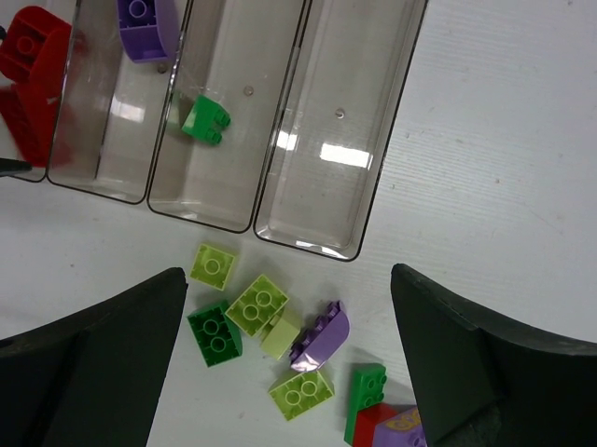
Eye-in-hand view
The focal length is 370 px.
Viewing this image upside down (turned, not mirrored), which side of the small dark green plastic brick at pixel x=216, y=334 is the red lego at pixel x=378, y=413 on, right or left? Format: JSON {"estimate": "left"}
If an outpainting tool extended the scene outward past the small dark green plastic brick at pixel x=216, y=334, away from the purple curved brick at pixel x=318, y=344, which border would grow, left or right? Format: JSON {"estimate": "left"}
